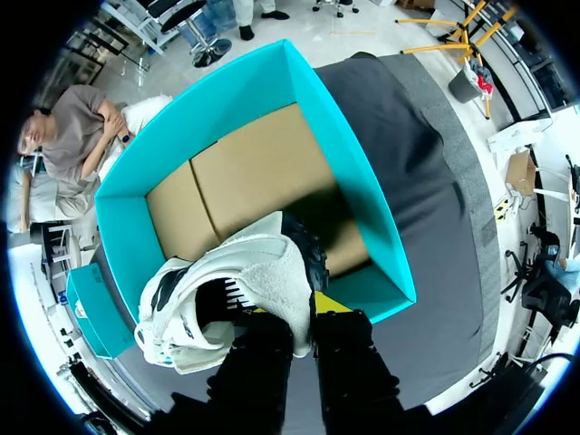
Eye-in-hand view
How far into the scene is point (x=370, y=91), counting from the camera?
10.4 inches

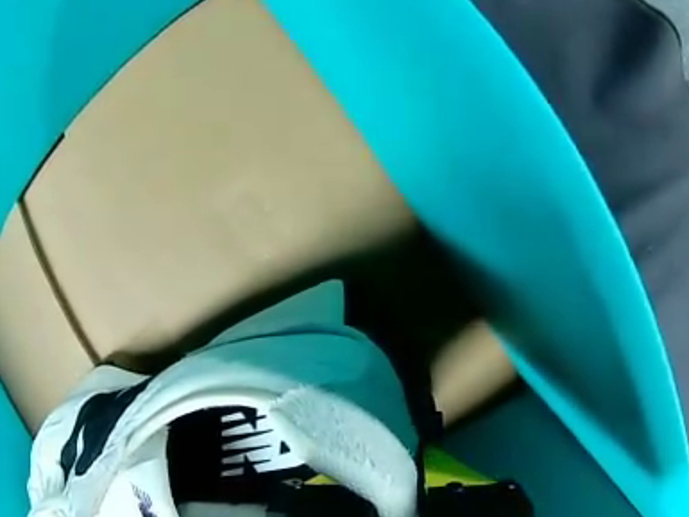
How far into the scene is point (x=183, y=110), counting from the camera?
7.0 inches

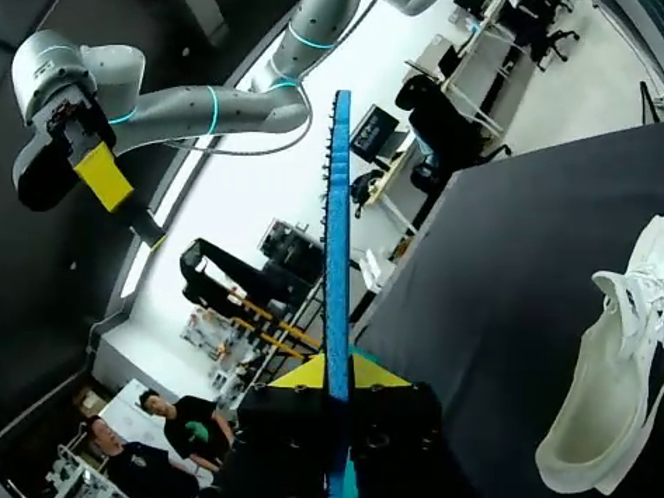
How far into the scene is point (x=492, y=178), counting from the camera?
28.0 inches

